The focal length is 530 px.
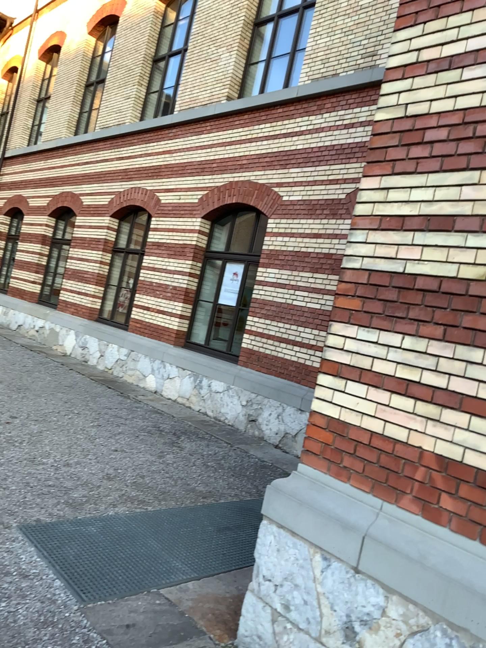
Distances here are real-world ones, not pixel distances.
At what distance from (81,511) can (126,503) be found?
0.42 meters

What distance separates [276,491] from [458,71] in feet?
7.44

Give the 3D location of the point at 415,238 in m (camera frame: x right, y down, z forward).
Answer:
(0.83, -0.38, 2.56)

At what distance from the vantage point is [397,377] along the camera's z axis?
8.25 feet

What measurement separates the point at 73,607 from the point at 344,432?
1719mm

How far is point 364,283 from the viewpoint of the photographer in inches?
108

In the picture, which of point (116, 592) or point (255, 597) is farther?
point (116, 592)

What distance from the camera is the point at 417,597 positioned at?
2.18 meters

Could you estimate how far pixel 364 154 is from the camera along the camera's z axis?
2.88 metres

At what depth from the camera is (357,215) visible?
286 centimetres

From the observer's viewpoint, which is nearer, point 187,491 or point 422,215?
point 422,215

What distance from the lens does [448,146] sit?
2.51 metres

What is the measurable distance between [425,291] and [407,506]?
38.4 inches

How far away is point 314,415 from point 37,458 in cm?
296

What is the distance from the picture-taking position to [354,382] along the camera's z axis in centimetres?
268

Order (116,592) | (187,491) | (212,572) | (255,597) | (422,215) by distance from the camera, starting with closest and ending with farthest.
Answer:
(422,215) → (255,597) → (116,592) → (212,572) → (187,491)

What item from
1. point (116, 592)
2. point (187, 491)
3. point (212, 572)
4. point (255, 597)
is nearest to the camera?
point (255, 597)

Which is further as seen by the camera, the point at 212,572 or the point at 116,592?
the point at 212,572

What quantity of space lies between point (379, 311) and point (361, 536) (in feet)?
3.47

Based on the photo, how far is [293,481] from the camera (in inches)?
111

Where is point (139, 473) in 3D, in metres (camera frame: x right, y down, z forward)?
(-0.93, 1.42, 4.84)

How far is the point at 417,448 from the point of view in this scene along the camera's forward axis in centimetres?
239

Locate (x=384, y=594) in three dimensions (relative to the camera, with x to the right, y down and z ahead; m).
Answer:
(0.61, 1.19, 2.30)
